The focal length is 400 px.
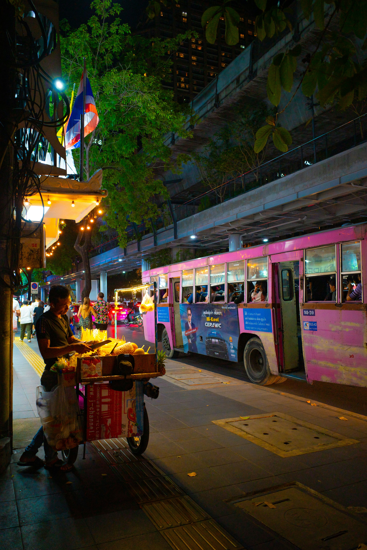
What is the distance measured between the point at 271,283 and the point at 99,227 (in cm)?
1565

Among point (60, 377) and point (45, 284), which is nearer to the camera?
point (60, 377)

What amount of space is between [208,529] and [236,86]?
67.6 ft

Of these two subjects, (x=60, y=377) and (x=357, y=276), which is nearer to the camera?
(x=60, y=377)

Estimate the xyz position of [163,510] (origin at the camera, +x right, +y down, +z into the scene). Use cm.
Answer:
(-18, 215, 368)

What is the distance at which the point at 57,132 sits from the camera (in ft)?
28.6

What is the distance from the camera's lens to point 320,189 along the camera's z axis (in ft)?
47.3

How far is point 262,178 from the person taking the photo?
18531 mm

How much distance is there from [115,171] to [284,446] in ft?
43.9

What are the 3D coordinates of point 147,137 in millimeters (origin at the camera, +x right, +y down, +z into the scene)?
(-1730, -6550, 19094)

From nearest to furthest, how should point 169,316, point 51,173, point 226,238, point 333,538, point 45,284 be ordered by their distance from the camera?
point 333,538, point 51,173, point 169,316, point 226,238, point 45,284

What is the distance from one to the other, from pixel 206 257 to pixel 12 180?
688 centimetres

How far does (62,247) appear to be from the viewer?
3481 centimetres

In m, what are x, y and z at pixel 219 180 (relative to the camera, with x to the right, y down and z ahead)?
(2.14, -5.53, 23.64)

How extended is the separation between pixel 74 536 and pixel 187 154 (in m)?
26.6

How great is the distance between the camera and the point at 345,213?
16.8 metres

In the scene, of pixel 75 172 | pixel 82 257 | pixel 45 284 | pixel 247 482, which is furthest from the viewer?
pixel 45 284

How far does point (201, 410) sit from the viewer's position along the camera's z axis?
697cm

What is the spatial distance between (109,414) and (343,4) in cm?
430

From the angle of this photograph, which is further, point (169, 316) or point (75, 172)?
point (169, 316)

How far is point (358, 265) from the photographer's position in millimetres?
6844

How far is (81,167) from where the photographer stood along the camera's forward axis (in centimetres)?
825

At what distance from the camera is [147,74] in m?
17.0
